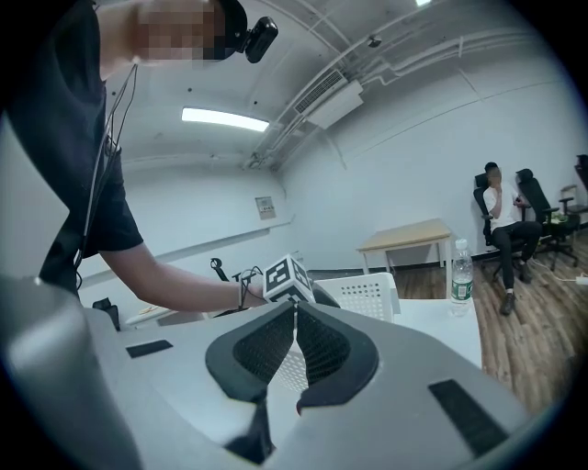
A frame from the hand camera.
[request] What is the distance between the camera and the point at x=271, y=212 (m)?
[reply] 3.37
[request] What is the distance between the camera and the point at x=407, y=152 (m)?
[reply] 1.58
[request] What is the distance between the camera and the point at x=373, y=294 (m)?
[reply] 0.33
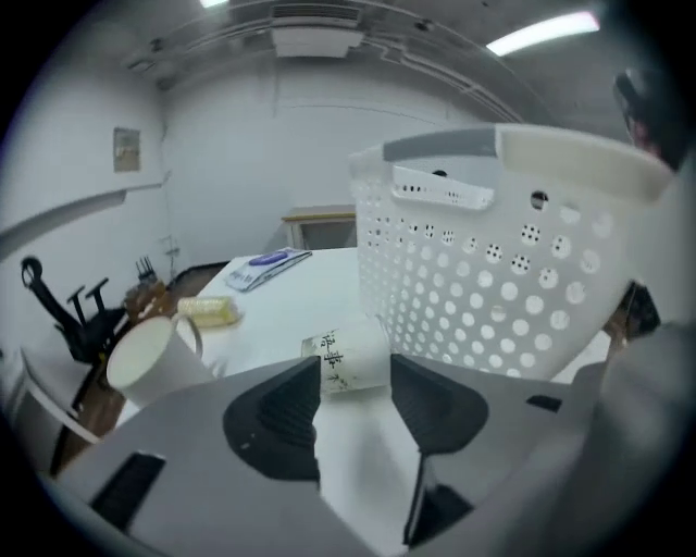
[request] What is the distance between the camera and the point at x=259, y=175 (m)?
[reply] 1.83
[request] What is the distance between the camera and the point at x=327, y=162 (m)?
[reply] 1.96
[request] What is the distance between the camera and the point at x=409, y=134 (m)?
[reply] 1.94
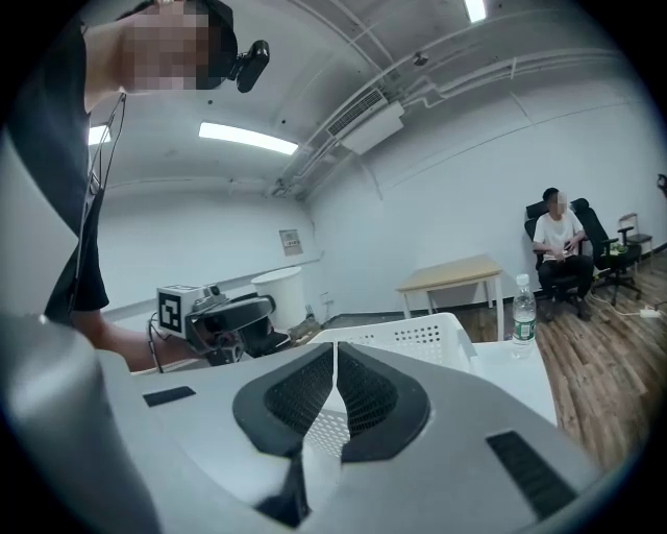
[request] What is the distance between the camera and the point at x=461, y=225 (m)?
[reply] 1.79
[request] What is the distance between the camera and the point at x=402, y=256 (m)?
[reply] 2.45
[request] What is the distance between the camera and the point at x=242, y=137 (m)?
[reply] 1.33
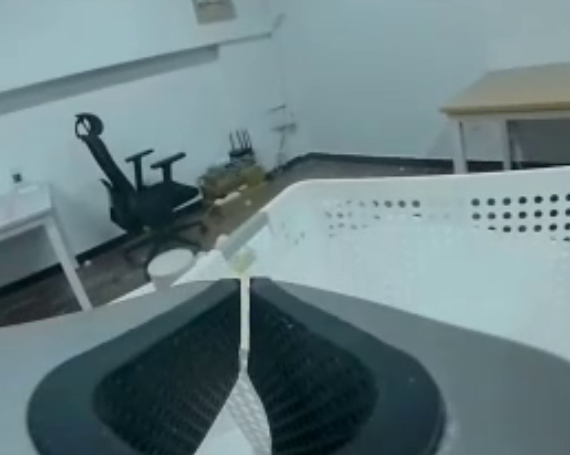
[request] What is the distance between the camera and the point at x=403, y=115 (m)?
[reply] 2.65
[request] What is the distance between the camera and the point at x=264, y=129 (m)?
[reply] 3.34
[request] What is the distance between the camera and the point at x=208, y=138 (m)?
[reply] 2.96
